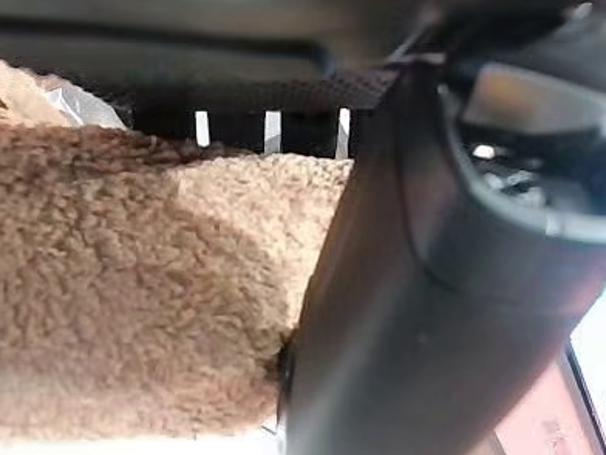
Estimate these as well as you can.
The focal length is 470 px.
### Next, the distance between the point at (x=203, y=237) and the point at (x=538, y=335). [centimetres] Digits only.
6.6

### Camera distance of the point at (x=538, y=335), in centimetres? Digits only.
6.8

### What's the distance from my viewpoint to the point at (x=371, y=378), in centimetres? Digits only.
8.0

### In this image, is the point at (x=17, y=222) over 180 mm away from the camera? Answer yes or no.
No

